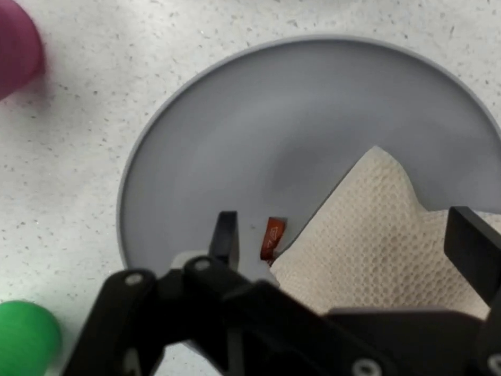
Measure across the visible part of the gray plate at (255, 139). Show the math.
True size ≈ 22.9 cm
Edge pixels: (119, 199), (482, 105)
Size in pixels = √((482 − 119)² + (199 − 105)²) = 375 px
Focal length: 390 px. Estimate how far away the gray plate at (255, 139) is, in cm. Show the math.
Distance from the camera = focal length × true size ÷ size in pixels = 390 × 22.9 ÷ 375 = 23.8 cm
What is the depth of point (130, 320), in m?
0.09
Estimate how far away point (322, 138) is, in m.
0.25
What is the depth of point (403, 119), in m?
0.24
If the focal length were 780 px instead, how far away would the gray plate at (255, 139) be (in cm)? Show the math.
Distance from the camera = focal length × true size ÷ size in pixels = 780 × 22.9 ÷ 375 = 47.6 cm
